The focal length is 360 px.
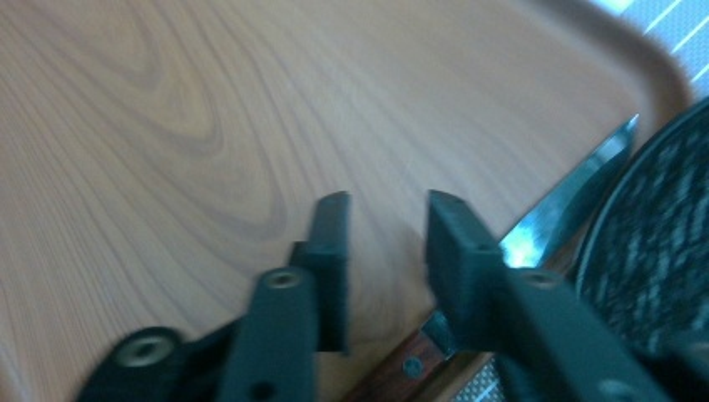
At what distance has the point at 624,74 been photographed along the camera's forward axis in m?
0.14

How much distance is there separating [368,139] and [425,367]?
84 millimetres

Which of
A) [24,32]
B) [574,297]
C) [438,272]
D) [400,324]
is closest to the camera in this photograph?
[574,297]

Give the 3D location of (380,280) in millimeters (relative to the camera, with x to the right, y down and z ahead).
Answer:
(10, 29, 130)

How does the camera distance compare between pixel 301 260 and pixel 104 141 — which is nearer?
pixel 301 260

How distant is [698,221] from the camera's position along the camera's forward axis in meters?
0.11

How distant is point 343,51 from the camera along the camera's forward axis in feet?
0.51

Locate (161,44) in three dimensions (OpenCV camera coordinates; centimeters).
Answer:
(-9.0, -7.3, 16.9)

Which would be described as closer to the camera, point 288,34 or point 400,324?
point 400,324

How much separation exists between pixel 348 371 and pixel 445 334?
36 mm

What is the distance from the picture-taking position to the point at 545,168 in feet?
0.44

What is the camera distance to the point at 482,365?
0.11 m

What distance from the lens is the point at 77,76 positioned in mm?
171

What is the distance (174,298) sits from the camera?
0.454 feet

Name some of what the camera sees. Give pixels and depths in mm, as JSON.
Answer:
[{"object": "knife", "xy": [571, 196], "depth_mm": 129}, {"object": "dark round plate", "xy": [661, 243], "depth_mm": 108}]

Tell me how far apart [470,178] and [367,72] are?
0.201 ft

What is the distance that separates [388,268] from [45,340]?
13.7 centimetres

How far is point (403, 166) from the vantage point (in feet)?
0.46
